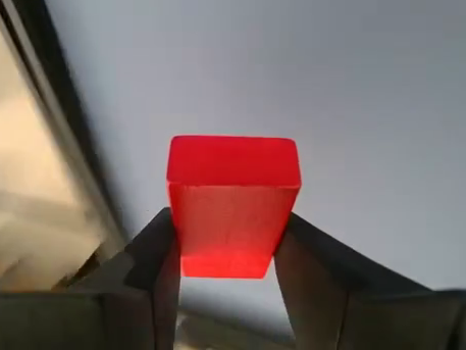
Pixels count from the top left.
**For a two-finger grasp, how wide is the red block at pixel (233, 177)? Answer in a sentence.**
The red block at pixel (233, 177) measures 3.0cm across.

